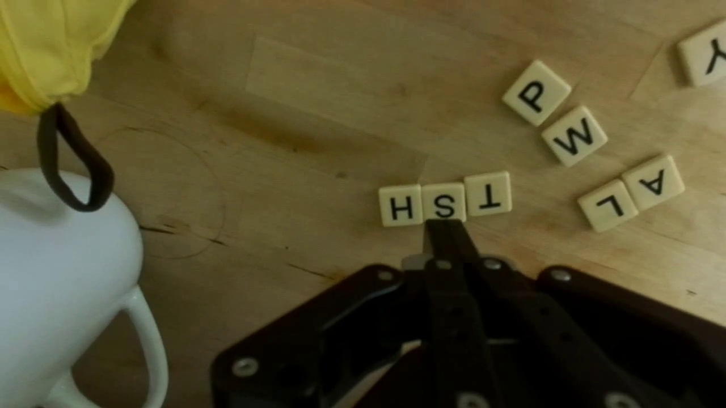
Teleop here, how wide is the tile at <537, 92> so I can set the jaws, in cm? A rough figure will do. 2
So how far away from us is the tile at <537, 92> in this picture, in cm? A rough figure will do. 16
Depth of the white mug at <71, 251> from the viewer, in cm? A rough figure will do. 16
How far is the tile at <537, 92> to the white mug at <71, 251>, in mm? 187
